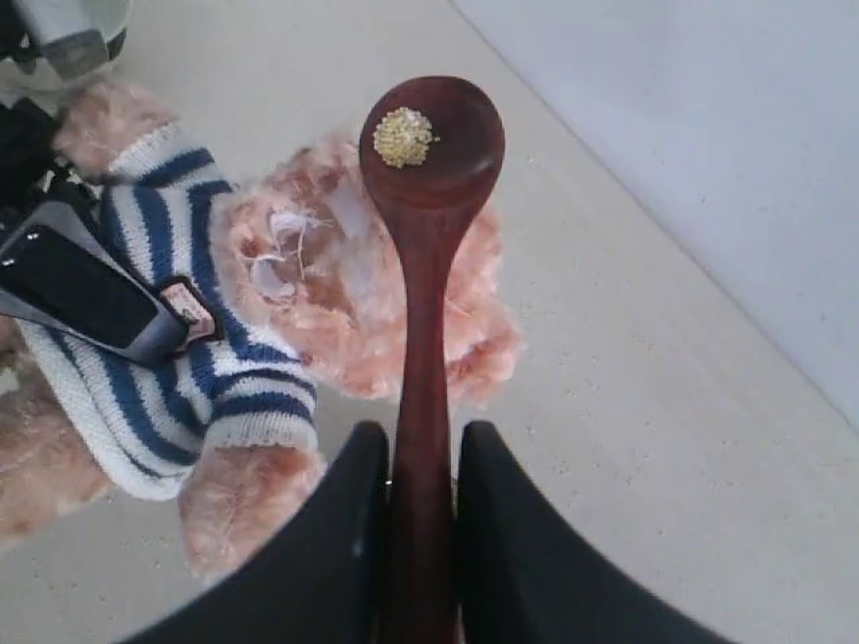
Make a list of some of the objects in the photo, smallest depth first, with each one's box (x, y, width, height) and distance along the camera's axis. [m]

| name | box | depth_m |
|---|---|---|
| small yellow beads | [373, 107, 66, 62] | 0.143 |
| pink teddy bear | [0, 79, 522, 497] | 0.232 |

